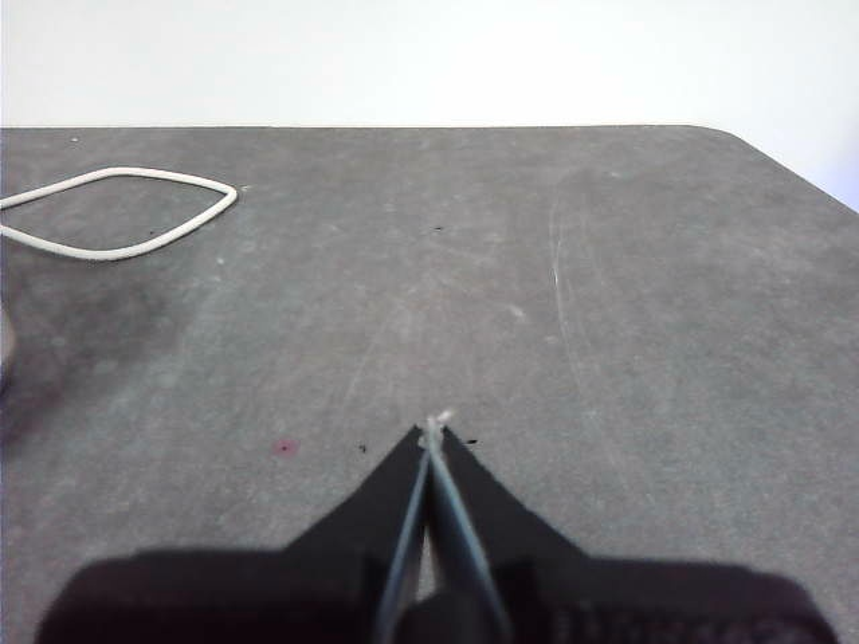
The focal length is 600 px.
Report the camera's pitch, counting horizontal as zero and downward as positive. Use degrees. 34
